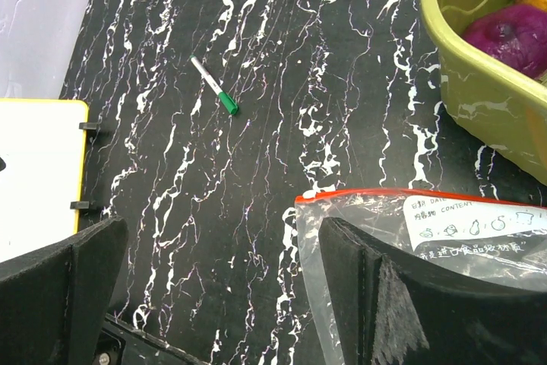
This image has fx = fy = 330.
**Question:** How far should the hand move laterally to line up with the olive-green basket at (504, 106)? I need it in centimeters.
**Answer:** It comes to 18.0 cm to the right.

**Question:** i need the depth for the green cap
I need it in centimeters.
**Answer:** Somewhere near 46.5 cm.

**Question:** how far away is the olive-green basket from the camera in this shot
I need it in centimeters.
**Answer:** Roughly 21.0 cm from the viewpoint.

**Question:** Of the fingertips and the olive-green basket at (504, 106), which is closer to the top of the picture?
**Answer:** The olive-green basket at (504, 106) is nearer the top of the picture than the fingertips.

